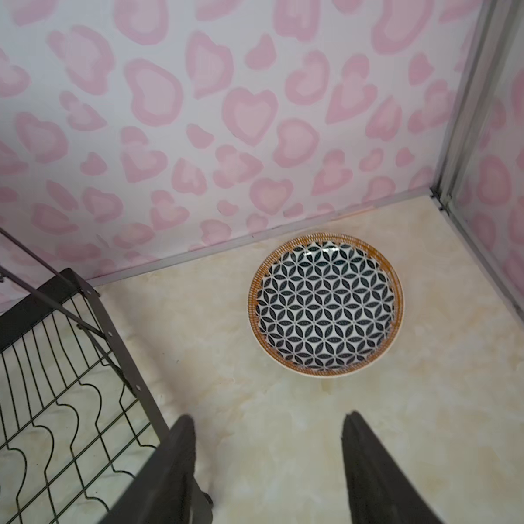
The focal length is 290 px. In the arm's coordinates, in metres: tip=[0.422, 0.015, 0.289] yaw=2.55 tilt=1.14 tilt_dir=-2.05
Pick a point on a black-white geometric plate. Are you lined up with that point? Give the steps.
Black-white geometric plate: at (325, 299)
Going straight down, the gripper lands at: (325, 487)
Error right in the image ≈ 0.023 m
Error up in the image ≈ 0.204 m
Image right, in the arm's axes = (cos(yaw), sin(yaw)) = (cos(2.55), sin(2.55)) = (-0.830, 0.558)
Image up, in the arm's axes = (-sin(yaw), cos(yaw)) = (-0.558, -0.830)
Move = error right * image right + error up * image up = 0.023 * (-0.830, 0.558) + 0.204 * (-0.558, -0.830) = (-0.133, -0.156) m
Target = tip + move = (0.422, 0.015) + (-0.133, -0.156) = (0.289, -0.141) m
Distance to move = sqrt((-0.133)^2 + (-0.156)^2) = 0.205 m
Lined up (within 0.02 m)? 0.205 >= 0.02, so no
